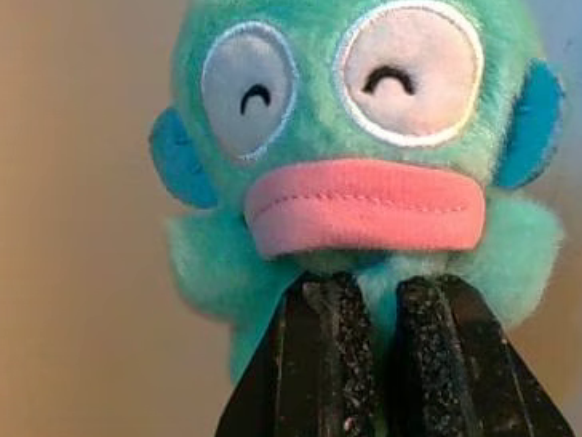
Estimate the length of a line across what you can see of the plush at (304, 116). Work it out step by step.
Physical size ≈ 7.8 cm
Edge pixels: (150, 144), (551, 73)
Apparent size = √((551 - 150)² + (144 - 73)²) = 407 px
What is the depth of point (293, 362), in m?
0.076
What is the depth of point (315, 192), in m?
0.096
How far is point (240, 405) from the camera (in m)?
0.075
